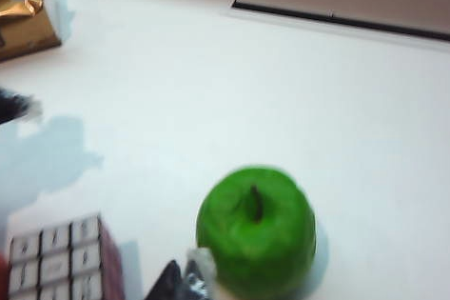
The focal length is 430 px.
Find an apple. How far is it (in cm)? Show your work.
Position in the image: (256, 217)
Edges: (226, 177), (293, 290)
Size in the image = √((293 − 226)² + (290 − 177)²) = 131 px
Real size ≈ 7.9 cm
Distance = focal length × real size / size in the image = 430 × 7.9 / 131 = 25.9 cm
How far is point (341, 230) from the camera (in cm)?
32.4
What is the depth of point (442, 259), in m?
0.303
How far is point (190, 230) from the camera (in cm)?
33.4
